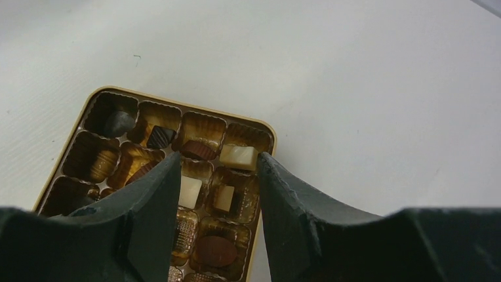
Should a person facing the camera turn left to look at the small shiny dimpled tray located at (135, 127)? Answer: no
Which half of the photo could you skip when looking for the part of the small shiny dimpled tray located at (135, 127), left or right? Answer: right
